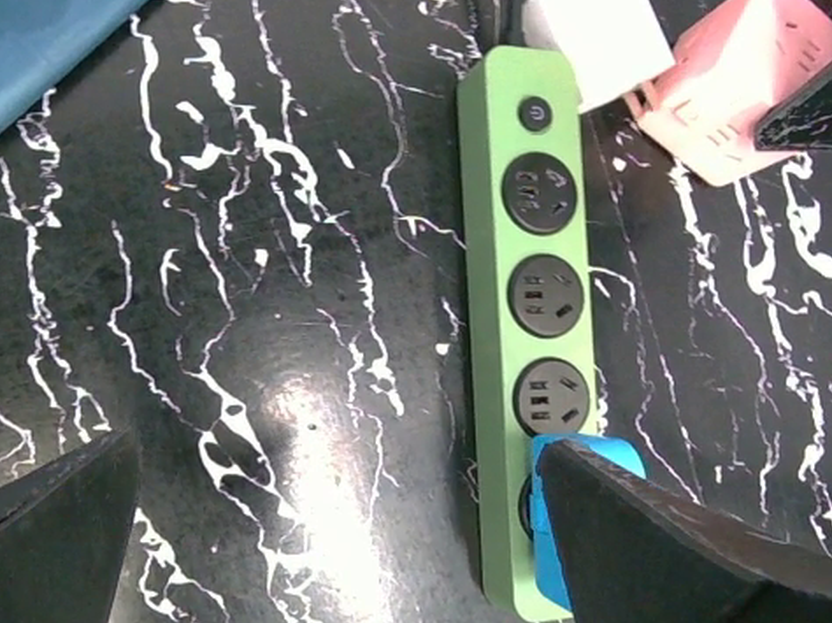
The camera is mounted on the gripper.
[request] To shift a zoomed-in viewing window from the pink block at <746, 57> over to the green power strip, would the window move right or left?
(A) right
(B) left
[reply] (B)
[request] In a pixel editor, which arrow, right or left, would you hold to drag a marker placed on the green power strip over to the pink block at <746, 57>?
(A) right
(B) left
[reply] (A)
